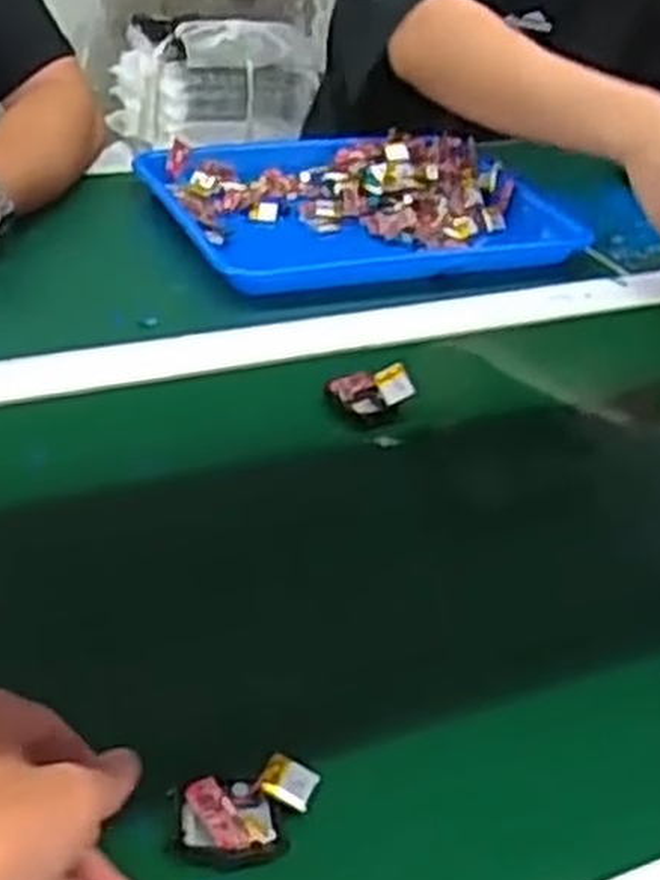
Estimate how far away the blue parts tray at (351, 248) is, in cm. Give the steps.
Edge pixels: (133, 168), (590, 242)
Actual size: about 38.9 cm
Size in pixels = sqrt((590 - 133)^2 + (242 - 168)^2) = 463 px
Focal length: about 1130 px
Depth = focal length * actual size / size in pixels = 1130 * 38.9 / 463 = 94.9 cm
